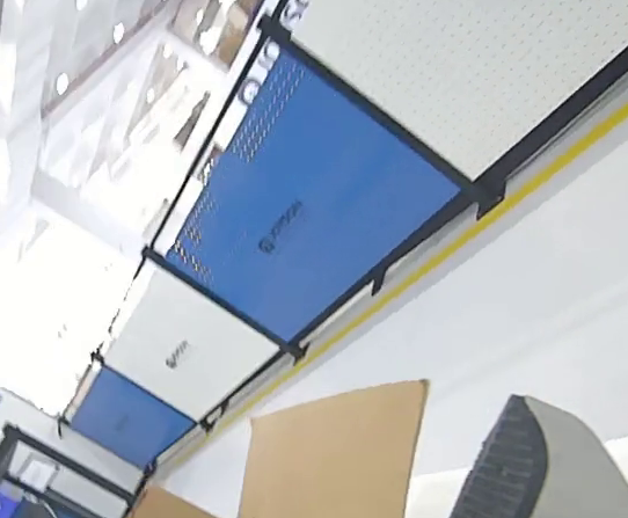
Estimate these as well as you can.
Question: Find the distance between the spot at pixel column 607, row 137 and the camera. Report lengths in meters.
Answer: 2.13 m

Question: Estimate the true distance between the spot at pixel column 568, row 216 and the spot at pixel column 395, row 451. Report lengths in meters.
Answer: 1.80 m

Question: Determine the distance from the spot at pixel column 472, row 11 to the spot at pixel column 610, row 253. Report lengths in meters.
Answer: 1.03 m

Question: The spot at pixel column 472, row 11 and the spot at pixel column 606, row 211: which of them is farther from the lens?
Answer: the spot at pixel column 472, row 11

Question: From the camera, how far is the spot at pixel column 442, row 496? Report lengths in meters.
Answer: 0.58 m

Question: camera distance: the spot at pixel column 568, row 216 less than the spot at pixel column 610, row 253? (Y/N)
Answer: N

